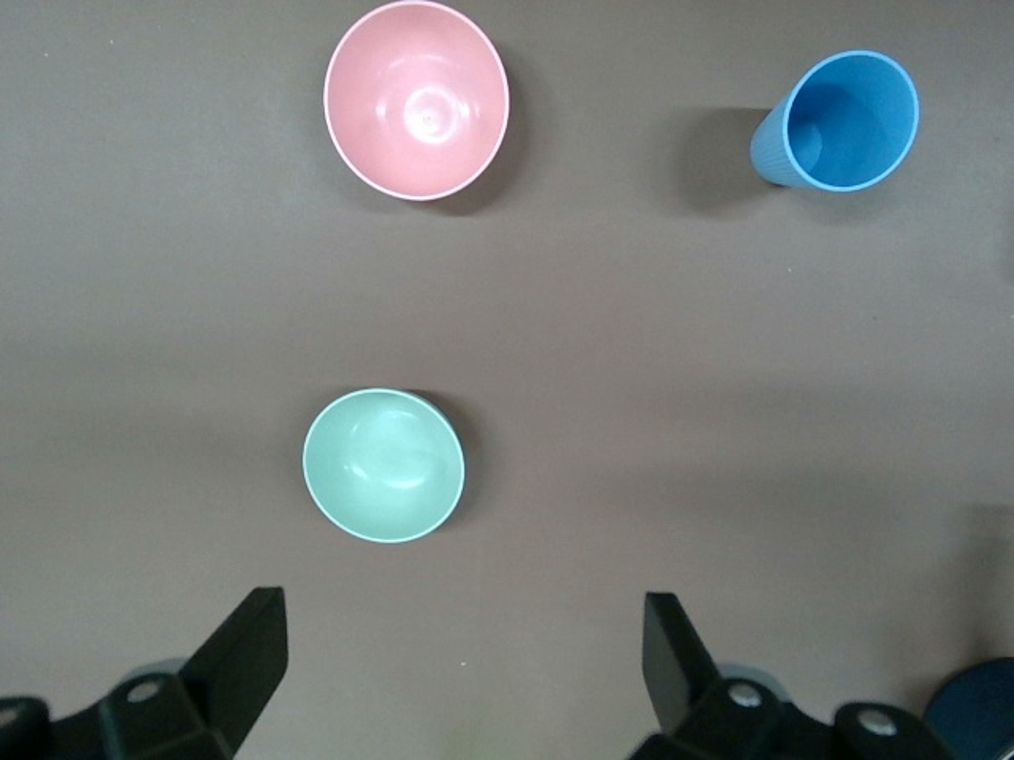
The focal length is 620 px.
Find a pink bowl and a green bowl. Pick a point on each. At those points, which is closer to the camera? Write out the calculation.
Pink bowl: pixel (417, 102), depth ≈ 48.0 cm
Green bowl: pixel (382, 452), depth ≈ 55.6 cm
Depths: 48.0 < 55.6
Answer: pink bowl
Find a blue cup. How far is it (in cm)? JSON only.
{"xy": [840, 133], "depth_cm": 45.2}
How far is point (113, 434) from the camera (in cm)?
57.0
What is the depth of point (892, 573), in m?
0.556
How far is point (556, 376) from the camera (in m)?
0.534
